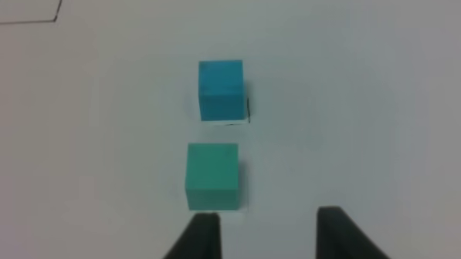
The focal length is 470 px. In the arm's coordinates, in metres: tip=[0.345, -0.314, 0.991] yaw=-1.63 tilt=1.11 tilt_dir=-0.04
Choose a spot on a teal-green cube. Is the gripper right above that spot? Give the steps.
Teal-green cube: at (211, 177)
Where the gripper would land: below the picture
Gap right in the picture ≈ -0.028 m
Gap up in the picture ≈ 0.144 m
Picture right, in the arm's axes = (cos(yaw), sin(yaw)) = (cos(-1.63), sin(-1.63)) = (-0.059, -0.998)
Picture up, in the arm's axes = (-sin(yaw), cos(yaw)) = (0.998, -0.059)
Move = gap right * picture right + gap up * picture up = -0.028 * (-0.059, -0.998) + 0.144 * (0.998, -0.059) = (0.145, 0.019) m
New position = tip + move = (0.345, -0.314) + (0.145, 0.019) = (0.490, -0.295) m
Length of the move = sqrt(0.145^2 + 0.019^2) = 0.146 m
Lined up (within 0.02 m)? 0.146 >= 0.02, so no
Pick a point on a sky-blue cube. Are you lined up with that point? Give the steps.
Sky-blue cube: at (222, 91)
Where the gripper would land: below the picture
Gap right in the picture ≈ -0.021 m
Gap up in the picture ≈ 0.227 m
Picture right, in the arm's axes = (cos(yaw), sin(yaw)) = (cos(-1.63), sin(-1.63)) = (-0.059, -0.998)
Picture up, in the arm's axes = (-sin(yaw), cos(yaw)) = (0.998, -0.059)
Move = gap right * picture right + gap up * picture up = -0.021 * (-0.059, -0.998) + 0.227 * (0.998, -0.059) = (0.228, 0.008) m
New position = tip + move = (0.345, -0.314) + (0.228, 0.008) = (0.573, -0.306) m
Length of the move = sqrt(0.228^2 + 0.008^2) = 0.228 m
Lined up (within 0.02 m)? 0.228 >= 0.02, so no
